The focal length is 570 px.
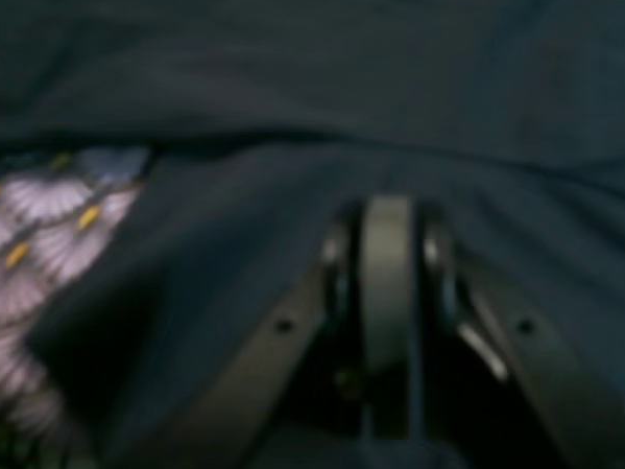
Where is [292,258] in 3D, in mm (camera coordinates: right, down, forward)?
(-6, 9, 215)

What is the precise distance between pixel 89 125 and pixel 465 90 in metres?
0.155

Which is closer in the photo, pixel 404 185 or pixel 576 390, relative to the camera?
pixel 576 390

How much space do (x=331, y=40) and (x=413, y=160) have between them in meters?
0.070

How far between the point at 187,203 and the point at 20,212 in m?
0.064

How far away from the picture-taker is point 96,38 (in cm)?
27.1

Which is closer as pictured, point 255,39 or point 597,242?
point 597,242

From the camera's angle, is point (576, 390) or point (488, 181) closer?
point (576, 390)

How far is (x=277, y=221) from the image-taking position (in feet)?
0.734

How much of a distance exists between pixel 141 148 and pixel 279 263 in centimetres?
7.9

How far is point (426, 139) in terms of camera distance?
0.236 metres

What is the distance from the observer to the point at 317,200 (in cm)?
22.7

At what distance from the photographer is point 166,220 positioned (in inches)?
8.84

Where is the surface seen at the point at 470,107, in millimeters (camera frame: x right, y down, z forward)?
(68, -54, 241)

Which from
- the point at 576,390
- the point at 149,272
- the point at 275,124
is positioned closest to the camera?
the point at 576,390

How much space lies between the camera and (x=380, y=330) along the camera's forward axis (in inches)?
3.55

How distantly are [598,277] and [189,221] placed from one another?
0.154 meters

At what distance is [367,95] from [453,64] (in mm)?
41

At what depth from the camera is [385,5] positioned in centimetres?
26.8

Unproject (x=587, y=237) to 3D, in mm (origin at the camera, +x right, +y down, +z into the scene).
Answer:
(108, 1, 212)

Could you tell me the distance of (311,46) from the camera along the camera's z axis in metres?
0.261

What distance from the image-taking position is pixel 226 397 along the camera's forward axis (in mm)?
69

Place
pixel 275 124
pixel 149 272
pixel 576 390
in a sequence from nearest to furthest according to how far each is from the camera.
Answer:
1. pixel 576 390
2. pixel 149 272
3. pixel 275 124
